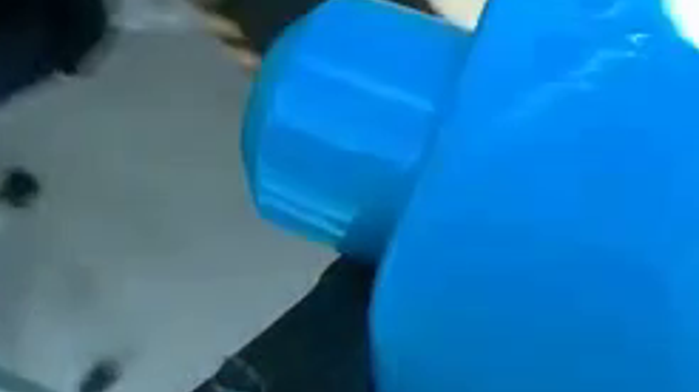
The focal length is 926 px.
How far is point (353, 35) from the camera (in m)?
0.09
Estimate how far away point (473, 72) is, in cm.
8.6
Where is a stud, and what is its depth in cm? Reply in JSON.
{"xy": [339, 118], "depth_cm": 8.8}
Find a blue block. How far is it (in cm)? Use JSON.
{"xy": [617, 197], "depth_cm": 8.2}
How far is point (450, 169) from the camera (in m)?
0.08
